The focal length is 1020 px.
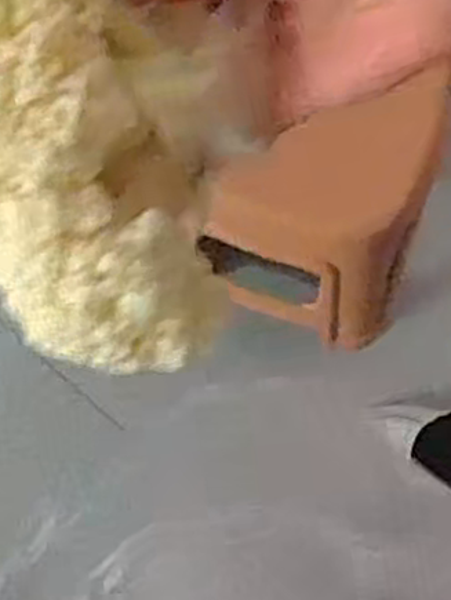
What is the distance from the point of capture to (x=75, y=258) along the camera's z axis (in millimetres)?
322

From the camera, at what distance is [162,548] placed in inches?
13.04

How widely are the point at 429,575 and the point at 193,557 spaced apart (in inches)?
3.07

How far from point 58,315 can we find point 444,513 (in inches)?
5.83

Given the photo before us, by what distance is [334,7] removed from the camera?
314 mm

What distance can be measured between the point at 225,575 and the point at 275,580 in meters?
0.02

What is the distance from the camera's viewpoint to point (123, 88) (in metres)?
0.31

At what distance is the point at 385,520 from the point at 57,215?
15.1 cm

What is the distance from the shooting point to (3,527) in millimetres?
1388

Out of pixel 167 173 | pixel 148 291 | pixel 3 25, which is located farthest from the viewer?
pixel 167 173

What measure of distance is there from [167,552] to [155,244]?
9.9 centimetres

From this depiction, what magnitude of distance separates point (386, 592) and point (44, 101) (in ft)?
0.62

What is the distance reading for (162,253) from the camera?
32.4 centimetres

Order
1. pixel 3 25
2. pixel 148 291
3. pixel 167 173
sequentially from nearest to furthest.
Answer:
1. pixel 3 25
2. pixel 148 291
3. pixel 167 173

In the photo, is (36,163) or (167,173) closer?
(36,163)

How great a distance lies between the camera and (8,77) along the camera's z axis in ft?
0.96

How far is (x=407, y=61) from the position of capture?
0.31 m

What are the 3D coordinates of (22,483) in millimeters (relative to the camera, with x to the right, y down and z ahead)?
(-281, 253, 1406)

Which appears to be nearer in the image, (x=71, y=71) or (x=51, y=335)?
(x=71, y=71)

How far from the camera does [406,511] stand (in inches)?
13.92

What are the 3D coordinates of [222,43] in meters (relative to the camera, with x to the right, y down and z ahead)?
(-0.001, -0.086, 0.340)

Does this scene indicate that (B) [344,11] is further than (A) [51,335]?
No

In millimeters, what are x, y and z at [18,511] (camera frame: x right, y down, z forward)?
(-286, 291, 1402)
